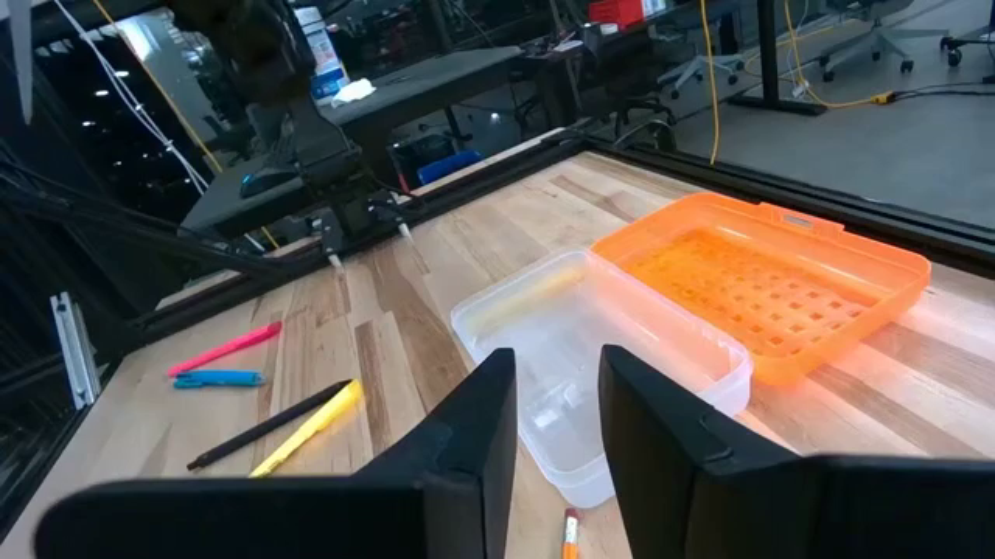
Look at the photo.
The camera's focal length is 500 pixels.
In my own camera frame, to point at the yellow marker at (339, 402) I have to go down.
The forward distance from the fingertips along the tool axis to the orange tray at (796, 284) is 9.6 inches.
The yellow marker at (339, 402) lies ahead of the gripper tips, along the gripper axis, by 10.1 inches.
The lateral shift required before the jaws line up with the orange tray is 7.9 inches to the right.
